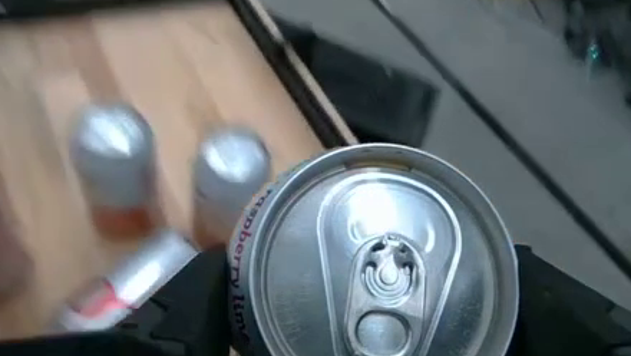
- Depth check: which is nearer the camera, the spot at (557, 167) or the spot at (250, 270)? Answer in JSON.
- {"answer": "spot at (250, 270)"}
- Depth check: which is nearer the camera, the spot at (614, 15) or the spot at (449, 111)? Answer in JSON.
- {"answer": "spot at (449, 111)"}
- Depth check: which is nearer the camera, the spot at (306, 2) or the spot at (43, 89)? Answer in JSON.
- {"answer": "spot at (43, 89)"}
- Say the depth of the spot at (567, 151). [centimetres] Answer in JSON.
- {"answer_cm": 199}
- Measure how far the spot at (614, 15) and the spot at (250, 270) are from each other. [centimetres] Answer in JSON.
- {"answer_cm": 329}
